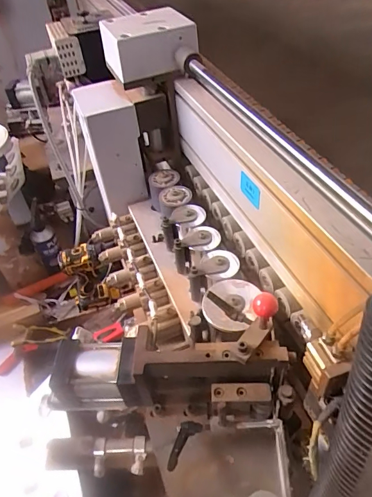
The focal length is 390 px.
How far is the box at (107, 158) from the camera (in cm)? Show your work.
Opposite edges: (90, 84), (127, 212)
Physical size ≈ 30.8 cm
Apparent size = √((127 − 90)² + (212 − 84)²) = 133 px
Distance from the camera = focal length × physical size / apparent size = 390 × 30.8 / 133 = 90.3 cm
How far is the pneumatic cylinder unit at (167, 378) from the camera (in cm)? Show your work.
Opposite edges: (52, 368), (280, 380)
Physical size ≈ 32.2 cm
Apparent size = √((280 − 52)² + (380 − 368)²) = 228 px
Distance from the camera = focal length × physical size / apparent size = 390 × 32.2 / 228 = 55.1 cm
